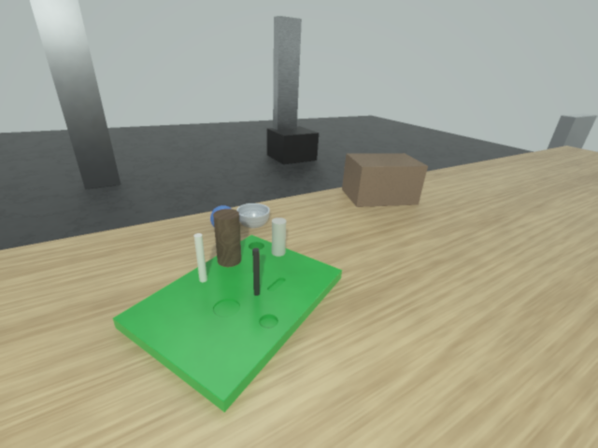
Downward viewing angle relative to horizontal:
28°
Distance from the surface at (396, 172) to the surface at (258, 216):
0.268 metres
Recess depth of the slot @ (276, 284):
0.004 metres
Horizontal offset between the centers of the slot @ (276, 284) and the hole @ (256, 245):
0.088 metres
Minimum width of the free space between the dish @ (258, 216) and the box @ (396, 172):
0.176 metres
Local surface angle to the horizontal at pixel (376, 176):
90°
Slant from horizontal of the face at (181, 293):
0°
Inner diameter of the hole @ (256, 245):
0.022 metres
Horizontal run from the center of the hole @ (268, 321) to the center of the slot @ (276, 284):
0.057 metres
